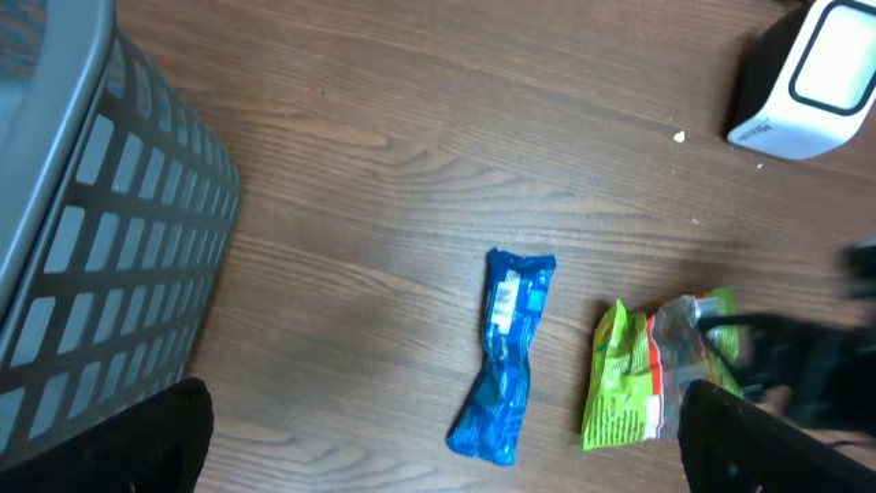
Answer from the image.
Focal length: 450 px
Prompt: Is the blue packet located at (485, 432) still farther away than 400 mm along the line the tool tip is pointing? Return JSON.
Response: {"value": false}

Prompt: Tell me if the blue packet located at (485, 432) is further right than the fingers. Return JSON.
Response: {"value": true}

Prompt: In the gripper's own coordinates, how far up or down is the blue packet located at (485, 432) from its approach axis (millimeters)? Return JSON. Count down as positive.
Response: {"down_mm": 239}

